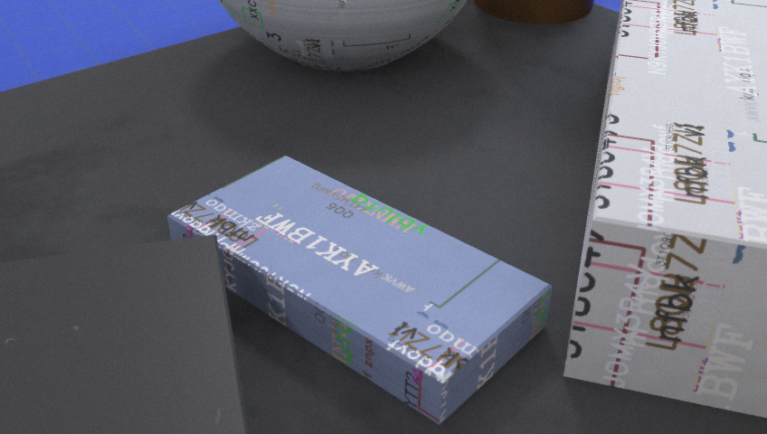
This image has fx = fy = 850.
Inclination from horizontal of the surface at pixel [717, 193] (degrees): 0
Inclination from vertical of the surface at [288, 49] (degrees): 44
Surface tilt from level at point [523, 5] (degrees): 83
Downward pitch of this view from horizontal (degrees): 34
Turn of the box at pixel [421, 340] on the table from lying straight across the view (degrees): 41
